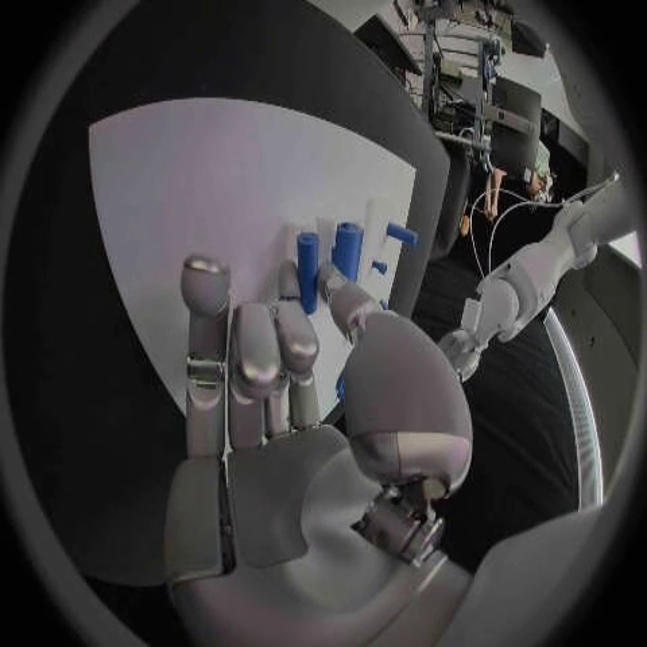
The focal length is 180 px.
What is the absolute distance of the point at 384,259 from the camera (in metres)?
0.280

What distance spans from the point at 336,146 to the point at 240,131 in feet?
0.281

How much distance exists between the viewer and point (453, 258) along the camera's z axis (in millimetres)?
2404

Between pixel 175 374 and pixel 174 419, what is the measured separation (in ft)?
0.116

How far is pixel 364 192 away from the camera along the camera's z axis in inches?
7.01

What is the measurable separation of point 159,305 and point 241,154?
0.085 meters

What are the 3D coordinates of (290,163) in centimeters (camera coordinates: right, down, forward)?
(-2.0, -8.9, 10.8)

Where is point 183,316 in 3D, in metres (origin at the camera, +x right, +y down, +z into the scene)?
(-0.085, -0.003, 0.095)

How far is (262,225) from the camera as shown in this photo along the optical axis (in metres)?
0.113

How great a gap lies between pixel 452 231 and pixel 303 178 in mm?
1516

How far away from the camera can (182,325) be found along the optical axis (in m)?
0.096

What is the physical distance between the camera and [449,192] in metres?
0.972

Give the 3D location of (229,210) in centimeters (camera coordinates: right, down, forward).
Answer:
(-5.4, -5.4, 9.3)

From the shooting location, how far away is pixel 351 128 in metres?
0.132

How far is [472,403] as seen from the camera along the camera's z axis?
0.849 meters

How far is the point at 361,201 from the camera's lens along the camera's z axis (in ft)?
0.593

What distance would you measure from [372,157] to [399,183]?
0.093 meters

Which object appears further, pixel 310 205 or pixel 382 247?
pixel 382 247

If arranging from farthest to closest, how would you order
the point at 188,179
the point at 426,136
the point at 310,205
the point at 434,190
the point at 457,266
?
1. the point at 457,266
2. the point at 434,190
3. the point at 426,136
4. the point at 310,205
5. the point at 188,179

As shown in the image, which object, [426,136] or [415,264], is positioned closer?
[426,136]

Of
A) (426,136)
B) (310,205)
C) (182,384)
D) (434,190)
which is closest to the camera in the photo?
(182,384)

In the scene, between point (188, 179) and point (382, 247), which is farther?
point (382, 247)

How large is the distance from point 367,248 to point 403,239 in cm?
5.5
